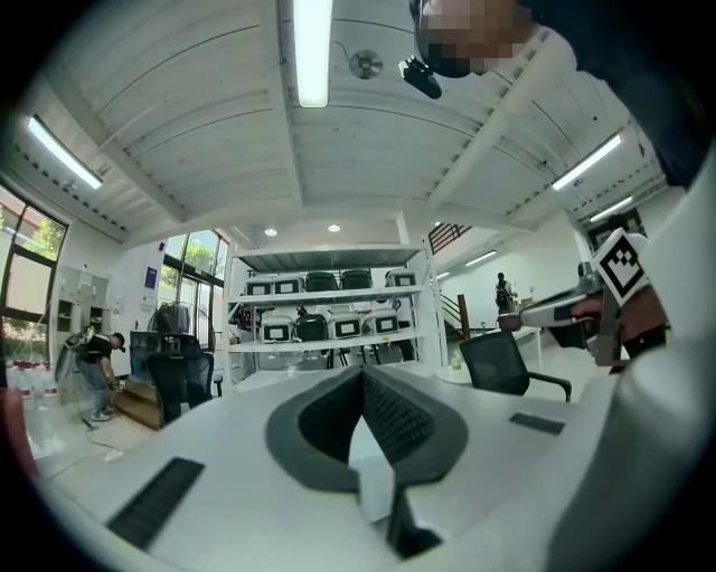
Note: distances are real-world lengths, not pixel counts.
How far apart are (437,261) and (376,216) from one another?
367.9cm

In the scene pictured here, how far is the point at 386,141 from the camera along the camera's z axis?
4.663 ft

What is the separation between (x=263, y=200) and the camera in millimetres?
1994

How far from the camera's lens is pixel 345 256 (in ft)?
5.73

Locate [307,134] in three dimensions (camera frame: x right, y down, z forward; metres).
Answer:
(-0.493, -1.430, 1.249)

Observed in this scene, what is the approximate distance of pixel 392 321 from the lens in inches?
63.24

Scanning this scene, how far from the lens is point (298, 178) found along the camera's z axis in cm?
158.4

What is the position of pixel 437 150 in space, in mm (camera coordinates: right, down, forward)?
(896, -1531, 1510)

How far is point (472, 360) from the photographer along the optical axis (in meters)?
0.88

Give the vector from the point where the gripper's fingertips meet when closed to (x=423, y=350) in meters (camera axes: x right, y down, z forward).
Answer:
(0.758, 0.731, 1.751)

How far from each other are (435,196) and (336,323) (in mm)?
2211

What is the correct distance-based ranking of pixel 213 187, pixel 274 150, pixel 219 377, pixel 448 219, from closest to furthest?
pixel 219 377
pixel 274 150
pixel 213 187
pixel 448 219

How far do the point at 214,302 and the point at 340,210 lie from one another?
229.42 inches

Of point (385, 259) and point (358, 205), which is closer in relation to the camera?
point (385, 259)

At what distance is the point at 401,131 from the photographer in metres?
1.30

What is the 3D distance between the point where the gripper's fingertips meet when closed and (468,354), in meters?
1.10

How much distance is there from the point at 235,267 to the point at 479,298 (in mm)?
8660

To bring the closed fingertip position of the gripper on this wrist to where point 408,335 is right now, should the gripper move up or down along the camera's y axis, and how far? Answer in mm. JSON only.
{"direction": "down", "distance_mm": 392}

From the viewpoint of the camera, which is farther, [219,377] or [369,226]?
[369,226]

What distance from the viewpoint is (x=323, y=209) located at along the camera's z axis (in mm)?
2096

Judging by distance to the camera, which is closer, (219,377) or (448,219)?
(219,377)

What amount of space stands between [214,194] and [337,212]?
5.608 feet

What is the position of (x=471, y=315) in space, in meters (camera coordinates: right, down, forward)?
(3.769, 1.044, 4.998)

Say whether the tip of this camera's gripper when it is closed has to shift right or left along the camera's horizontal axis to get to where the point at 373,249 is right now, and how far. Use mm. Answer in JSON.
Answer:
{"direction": "right", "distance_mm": 123}

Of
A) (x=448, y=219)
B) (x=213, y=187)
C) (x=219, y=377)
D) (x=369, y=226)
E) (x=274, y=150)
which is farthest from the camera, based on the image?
(x=369, y=226)

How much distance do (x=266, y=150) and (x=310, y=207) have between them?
88.0cm

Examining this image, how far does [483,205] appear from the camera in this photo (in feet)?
8.15
